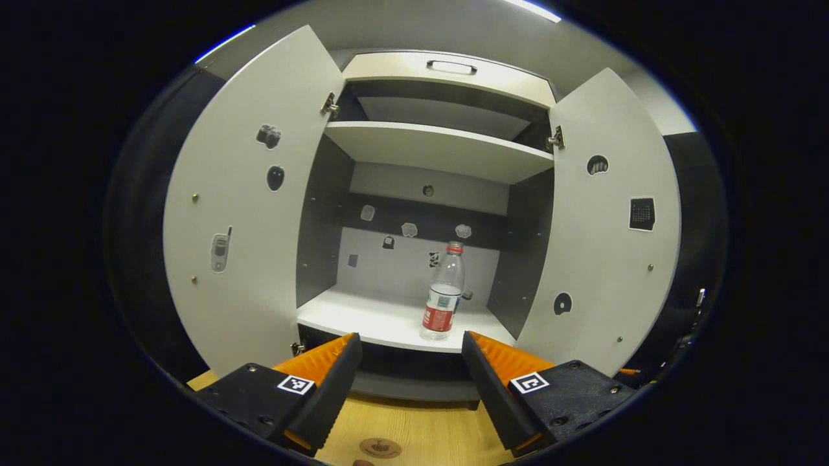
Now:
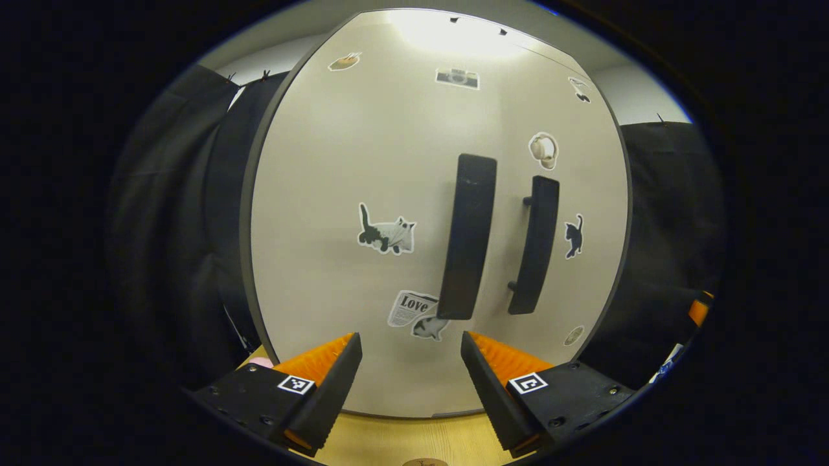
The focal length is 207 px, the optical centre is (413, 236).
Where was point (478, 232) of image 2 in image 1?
moved
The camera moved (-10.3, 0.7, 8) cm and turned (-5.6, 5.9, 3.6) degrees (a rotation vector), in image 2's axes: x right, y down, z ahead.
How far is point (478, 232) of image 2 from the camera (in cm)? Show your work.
In image 1: it moved, so can't triangulate
Depth by eye ≈ 14.0 cm
